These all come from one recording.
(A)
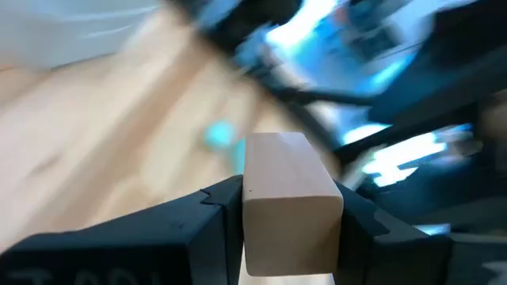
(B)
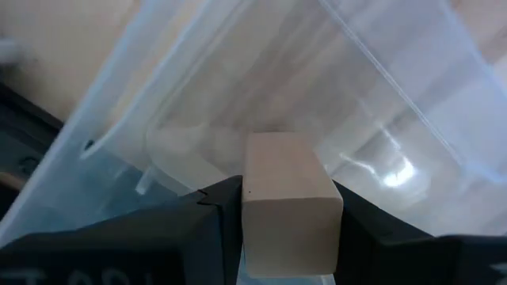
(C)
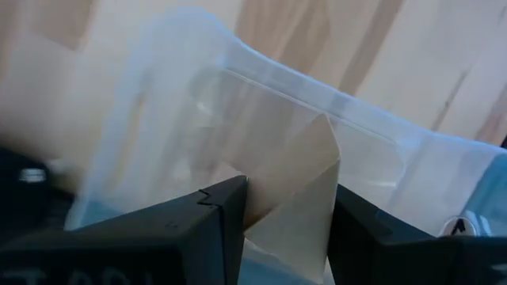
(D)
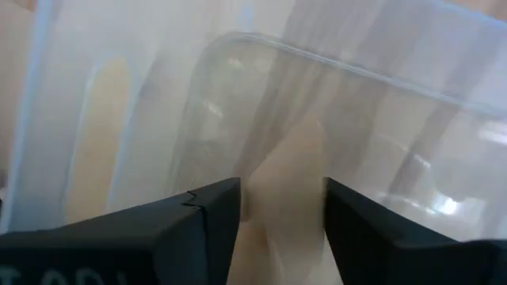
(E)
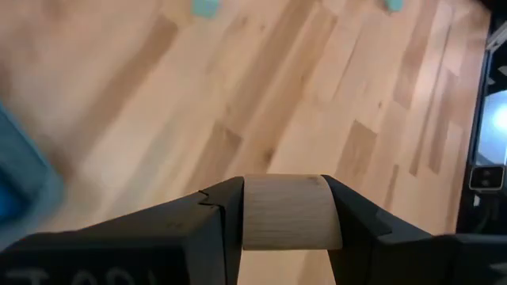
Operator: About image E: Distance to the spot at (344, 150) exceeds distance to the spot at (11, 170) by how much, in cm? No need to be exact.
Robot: 14
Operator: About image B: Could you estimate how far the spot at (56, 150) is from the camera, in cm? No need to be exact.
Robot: 13
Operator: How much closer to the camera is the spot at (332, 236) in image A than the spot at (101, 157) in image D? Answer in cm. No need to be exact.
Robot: 4
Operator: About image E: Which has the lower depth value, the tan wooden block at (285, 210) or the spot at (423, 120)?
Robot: tan wooden block at (285, 210)
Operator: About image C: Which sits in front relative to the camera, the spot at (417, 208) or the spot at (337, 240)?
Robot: spot at (337, 240)
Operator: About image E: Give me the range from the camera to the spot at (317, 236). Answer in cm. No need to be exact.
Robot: 8
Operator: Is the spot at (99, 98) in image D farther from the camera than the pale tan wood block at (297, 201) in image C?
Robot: yes
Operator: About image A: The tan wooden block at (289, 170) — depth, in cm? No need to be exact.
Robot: 10
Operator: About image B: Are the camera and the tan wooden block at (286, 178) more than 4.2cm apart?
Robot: yes
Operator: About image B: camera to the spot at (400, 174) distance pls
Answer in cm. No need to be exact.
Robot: 16
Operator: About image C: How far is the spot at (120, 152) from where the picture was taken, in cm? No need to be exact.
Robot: 19
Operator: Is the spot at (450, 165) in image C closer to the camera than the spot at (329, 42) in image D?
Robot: no
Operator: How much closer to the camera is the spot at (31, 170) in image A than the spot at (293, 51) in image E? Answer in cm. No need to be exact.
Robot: 16
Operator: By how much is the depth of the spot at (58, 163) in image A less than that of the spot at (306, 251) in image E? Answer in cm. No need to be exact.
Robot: 8
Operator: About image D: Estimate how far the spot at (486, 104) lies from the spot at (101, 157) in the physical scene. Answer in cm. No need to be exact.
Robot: 20
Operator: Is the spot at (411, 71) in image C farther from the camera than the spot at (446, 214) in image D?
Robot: yes
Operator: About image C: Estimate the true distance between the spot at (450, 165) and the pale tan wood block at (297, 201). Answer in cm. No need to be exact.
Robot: 20
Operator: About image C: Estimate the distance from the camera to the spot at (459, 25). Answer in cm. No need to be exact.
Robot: 19
